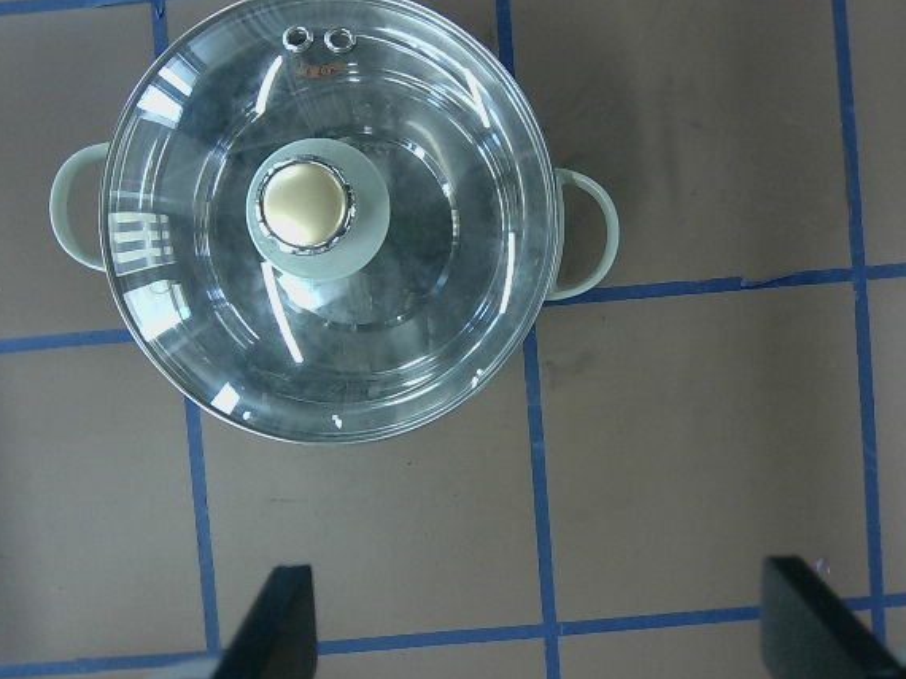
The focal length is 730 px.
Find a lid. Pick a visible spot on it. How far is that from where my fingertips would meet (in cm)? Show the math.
Where the fingertips would meet: pixel (533, 575), depth ≈ 16.0 cm
Lid: pixel (331, 228), depth ≈ 32.5 cm
Ahead = object depth − fingertip depth = 32.5 − 16.0 = 16.5 cm
Right of the fingertips ≈ -7.8 cm
Down from the fingertips ≈ -9.1 cm
Total distance = √(ahead² + right² + down²) = √(16.5² + (-7.8)² + (-9.1)²) = 20.4 cm
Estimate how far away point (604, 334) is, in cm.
52.2
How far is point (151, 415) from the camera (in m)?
0.524
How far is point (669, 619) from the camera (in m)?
0.529
